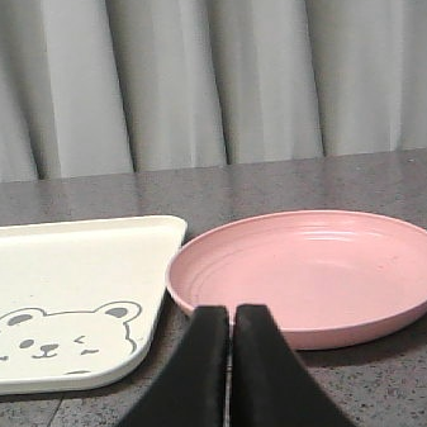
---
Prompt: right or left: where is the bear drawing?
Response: left

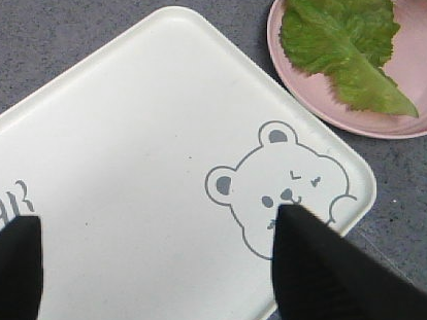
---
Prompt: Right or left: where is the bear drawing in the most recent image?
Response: right

